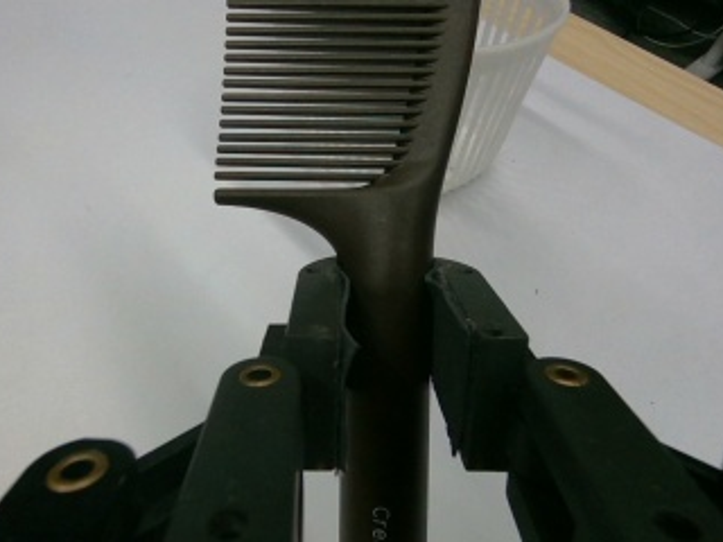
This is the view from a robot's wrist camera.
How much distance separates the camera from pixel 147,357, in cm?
20.8 cm
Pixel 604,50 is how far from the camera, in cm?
38.5 cm
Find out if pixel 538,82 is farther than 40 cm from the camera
No
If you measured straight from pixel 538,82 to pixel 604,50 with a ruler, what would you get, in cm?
10.7 cm
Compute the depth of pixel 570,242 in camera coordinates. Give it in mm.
253 mm
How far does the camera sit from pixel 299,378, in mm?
69 mm
